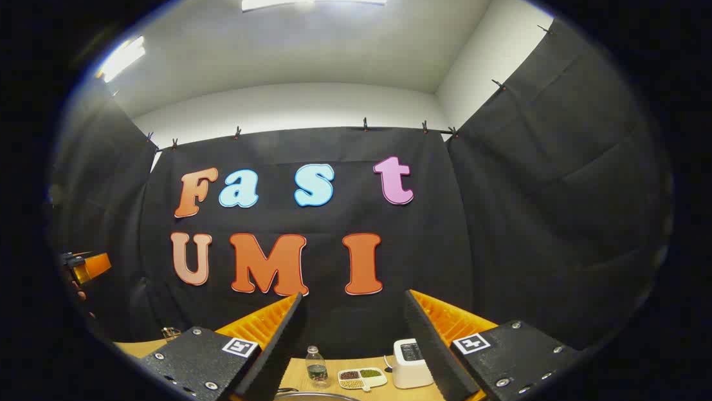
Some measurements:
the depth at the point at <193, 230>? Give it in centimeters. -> ~75 centimeters
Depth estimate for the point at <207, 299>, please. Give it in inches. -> ~26 inches
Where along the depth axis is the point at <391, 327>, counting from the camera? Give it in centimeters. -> ~72 centimeters
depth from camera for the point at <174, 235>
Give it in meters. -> ~0.70 meters
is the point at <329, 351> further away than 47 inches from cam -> no
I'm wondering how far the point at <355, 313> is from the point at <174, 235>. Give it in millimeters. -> ~911 millimeters
